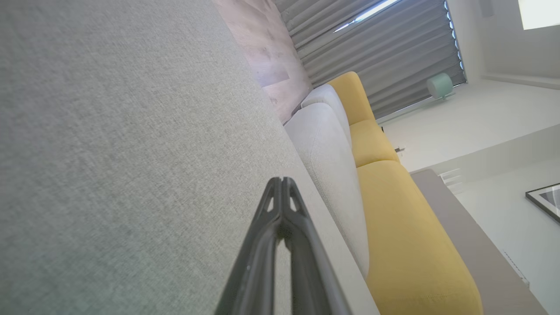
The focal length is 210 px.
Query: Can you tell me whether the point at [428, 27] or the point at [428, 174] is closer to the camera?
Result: the point at [428, 174]
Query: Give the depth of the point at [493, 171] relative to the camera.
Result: 1.67m
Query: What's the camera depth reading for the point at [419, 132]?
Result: 2.39m
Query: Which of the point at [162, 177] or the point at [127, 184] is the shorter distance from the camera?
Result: the point at [127, 184]
